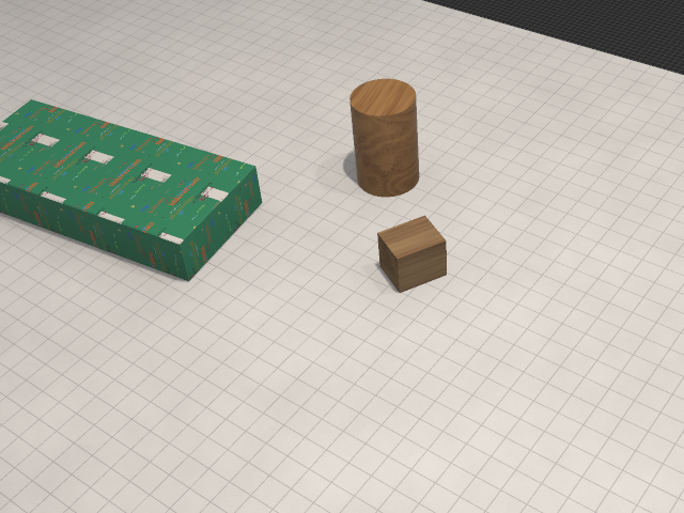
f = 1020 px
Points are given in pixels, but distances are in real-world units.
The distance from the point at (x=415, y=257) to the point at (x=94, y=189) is 0.234 meters.
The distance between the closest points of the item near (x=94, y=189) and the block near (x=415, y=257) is 0.110 meters.
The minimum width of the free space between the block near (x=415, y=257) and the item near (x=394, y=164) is 0.062 meters.
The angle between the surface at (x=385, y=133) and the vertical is 0°.
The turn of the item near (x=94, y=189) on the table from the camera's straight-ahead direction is 56°.
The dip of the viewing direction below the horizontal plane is 42°.
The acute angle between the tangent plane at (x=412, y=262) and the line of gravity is 0°.
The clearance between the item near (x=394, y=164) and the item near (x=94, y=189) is 0.072 meters.
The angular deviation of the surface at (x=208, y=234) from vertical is 0°.
